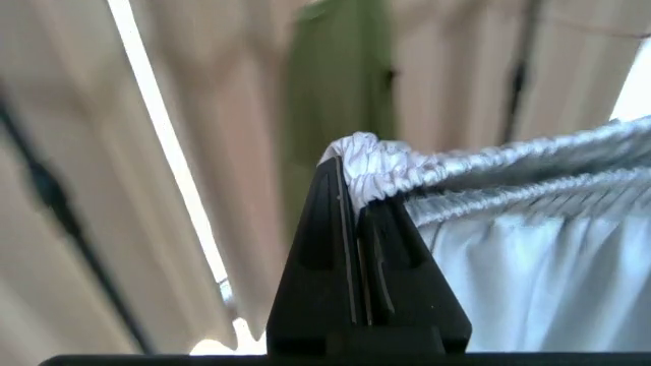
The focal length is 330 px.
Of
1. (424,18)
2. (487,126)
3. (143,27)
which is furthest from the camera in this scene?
(487,126)

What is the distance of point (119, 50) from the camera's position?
478mm

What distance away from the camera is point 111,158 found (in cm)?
56.3

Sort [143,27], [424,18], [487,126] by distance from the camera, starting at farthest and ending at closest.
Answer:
1. [487,126]
2. [424,18]
3. [143,27]

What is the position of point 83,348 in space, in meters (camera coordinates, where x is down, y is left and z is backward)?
(0.376, 0.541, -0.741)

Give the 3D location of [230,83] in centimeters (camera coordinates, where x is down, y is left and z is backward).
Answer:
(-16.5, 15.6, -55.8)

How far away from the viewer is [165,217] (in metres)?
0.642

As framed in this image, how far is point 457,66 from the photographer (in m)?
0.700

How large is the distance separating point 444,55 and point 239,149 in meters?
0.451

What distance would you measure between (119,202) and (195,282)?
245mm

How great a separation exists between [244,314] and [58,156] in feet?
1.778

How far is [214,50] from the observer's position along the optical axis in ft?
1.721

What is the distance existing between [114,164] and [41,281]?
285mm

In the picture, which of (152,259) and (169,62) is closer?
(169,62)

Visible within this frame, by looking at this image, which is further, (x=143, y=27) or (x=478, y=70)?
(x=478, y=70)

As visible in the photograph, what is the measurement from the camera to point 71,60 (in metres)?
0.474

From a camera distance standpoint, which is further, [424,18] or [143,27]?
[424,18]

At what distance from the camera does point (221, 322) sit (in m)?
0.826

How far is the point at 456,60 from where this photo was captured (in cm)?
69.3

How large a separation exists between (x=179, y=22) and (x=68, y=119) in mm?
234

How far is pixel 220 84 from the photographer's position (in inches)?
21.81

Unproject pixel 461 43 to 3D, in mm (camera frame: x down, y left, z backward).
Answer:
(-283, -281, -676)

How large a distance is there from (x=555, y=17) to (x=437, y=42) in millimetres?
297
